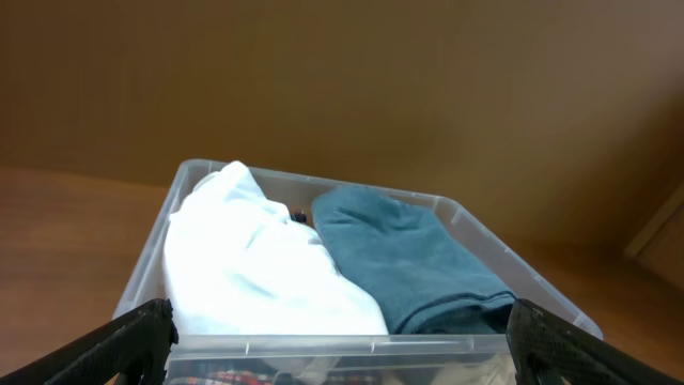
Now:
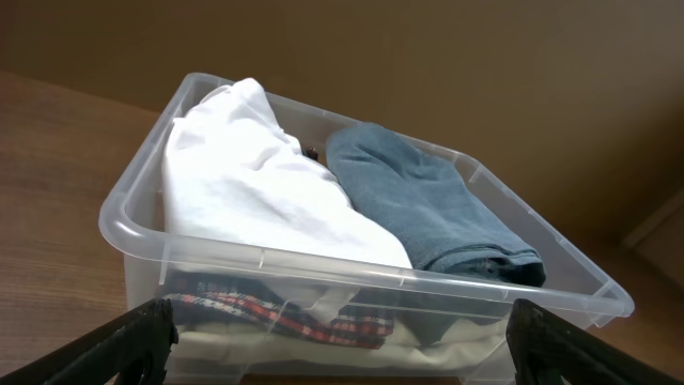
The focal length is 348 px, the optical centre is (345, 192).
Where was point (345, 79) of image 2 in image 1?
[328, 137]
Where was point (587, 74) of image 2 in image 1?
[554, 103]
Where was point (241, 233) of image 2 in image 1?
[232, 318]
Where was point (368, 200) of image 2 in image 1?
[349, 263]
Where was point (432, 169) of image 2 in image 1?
[412, 219]
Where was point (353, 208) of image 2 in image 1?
[337, 270]
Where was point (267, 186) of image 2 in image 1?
[254, 268]
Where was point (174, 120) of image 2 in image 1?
[170, 217]
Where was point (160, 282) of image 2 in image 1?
[166, 372]
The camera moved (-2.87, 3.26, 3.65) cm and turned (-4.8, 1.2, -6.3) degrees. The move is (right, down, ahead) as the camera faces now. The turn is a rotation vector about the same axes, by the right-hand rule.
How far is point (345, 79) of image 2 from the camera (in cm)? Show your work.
In image 1: (328, 137)
Lens distortion: small
Without the rotation = (328, 137) rotated by (4.8, -1.2, 6.3) degrees = (328, 105)
Disparity in y = 105 - 79 = 26 px
Pixels from centre = 105 - 192 = -87 px
Depth = (focal length * move down - pixels from centre * move ahead) / disparity = (348 * 3.26 - (-87) * 3.65) / 26 = (1134.48 - (-317.55)) / 26 = 1452.03 / 26 = 55.8 cm
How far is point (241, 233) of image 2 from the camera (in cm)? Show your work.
In image 1: (232, 318)
Lens distortion: small
Without the rotation = (232, 318) rotated by (4.8, -1.2, 6.3) degrees = (215, 274)
Disparity in y = 274 - 233 = 41 px
Pixels from centre = 274 - 192 = 82 px
Depth = (focal length * move down - pixels from centre * move ahead) / disparity = (348 * 3.26 - 82 * 3.65) / 41 = (1134.48 - 299.3) / 41 = 835.18 / 41 = 20.4 cm
